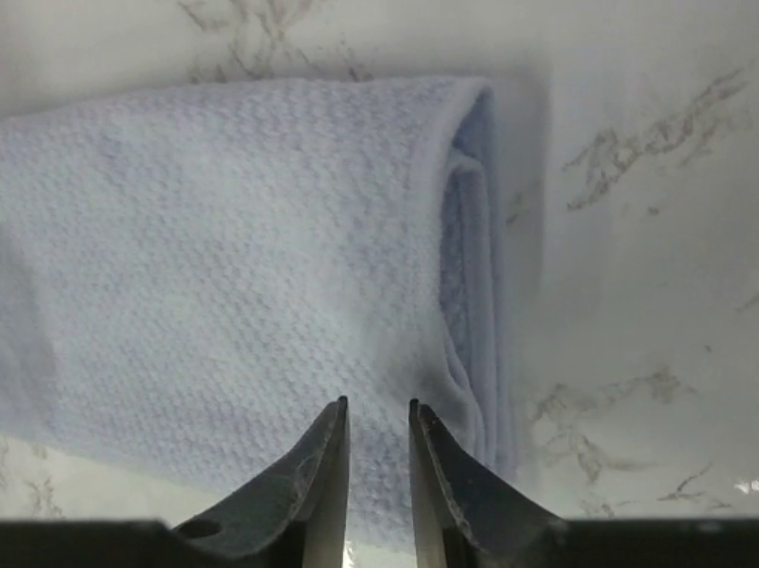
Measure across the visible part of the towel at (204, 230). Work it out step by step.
True span ~ 12.9 cm
Edges: (197, 85), (217, 491)
Span in the image = sqrt((217 - 197)**2 + (491 - 85)**2) = 406 px
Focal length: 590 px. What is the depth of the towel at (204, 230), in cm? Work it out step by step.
Distance from the camera = focal length * true span / span in the image = 590 * 12.9 / 406 = 18.7 cm
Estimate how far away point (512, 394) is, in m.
0.157
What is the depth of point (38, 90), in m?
0.203
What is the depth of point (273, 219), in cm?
15.4
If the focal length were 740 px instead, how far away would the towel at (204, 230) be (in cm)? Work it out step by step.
Distance from the camera = focal length * true span / span in the image = 740 * 12.9 / 406 = 23.5 cm
